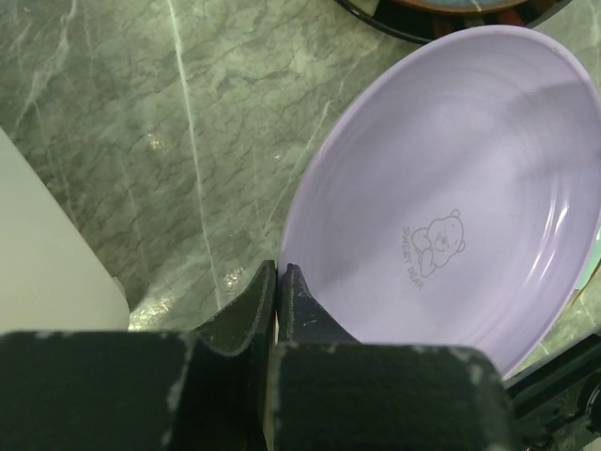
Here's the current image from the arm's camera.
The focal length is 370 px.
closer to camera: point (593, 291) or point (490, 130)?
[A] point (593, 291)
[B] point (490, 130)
[B]
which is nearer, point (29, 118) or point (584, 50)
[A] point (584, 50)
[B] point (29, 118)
[B]
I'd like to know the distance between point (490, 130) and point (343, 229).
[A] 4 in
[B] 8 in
[A]
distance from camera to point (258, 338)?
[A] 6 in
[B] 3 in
[B]
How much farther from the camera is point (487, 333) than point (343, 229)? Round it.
2 in
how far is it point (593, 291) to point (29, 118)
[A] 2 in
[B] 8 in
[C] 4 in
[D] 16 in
[D]
